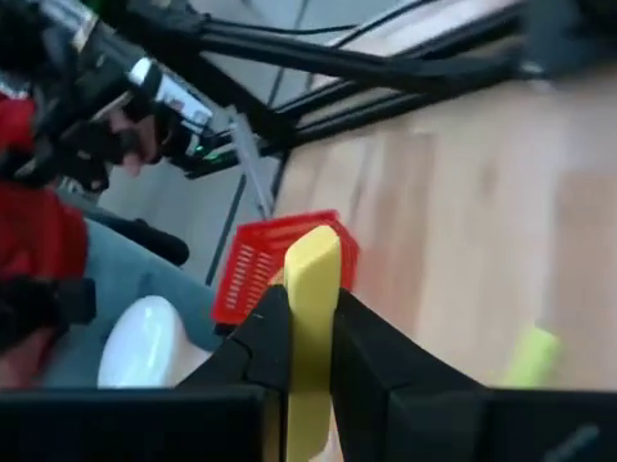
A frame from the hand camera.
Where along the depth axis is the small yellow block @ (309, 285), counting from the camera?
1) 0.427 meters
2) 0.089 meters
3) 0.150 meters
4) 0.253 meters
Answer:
2
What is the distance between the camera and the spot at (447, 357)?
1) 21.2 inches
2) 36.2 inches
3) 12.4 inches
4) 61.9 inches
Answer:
3
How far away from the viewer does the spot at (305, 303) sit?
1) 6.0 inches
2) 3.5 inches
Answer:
2
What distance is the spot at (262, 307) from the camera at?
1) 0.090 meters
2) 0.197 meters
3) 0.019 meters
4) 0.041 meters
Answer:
1
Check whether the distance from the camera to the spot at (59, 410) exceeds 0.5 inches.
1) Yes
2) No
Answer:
1
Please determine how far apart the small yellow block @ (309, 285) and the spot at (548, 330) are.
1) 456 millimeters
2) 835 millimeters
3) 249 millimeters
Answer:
3
